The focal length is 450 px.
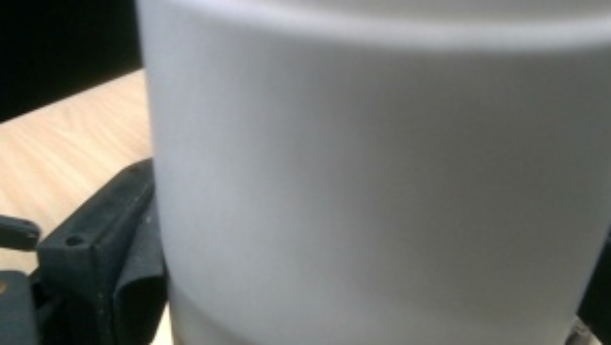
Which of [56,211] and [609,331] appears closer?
[609,331]

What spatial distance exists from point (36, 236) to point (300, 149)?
331mm

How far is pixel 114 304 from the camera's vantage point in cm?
6.8

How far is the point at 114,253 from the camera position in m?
0.069

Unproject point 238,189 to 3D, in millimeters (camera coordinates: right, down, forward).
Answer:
(-8, 2, 52)

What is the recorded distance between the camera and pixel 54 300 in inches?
2.62

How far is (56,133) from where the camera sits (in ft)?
1.693

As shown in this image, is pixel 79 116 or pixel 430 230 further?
pixel 79 116

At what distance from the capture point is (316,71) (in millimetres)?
42

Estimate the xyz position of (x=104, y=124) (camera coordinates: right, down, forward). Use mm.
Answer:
(-235, -56, 526)

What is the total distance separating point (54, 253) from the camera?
0.213 feet

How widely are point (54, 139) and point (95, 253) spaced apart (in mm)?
510

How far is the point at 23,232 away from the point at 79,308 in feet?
0.954

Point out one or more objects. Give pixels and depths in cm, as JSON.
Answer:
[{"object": "held paper cup", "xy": [413, 155], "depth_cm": 4.5}]

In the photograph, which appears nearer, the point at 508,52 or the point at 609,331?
the point at 508,52

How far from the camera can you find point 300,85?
43 millimetres

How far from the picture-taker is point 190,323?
0.234 ft
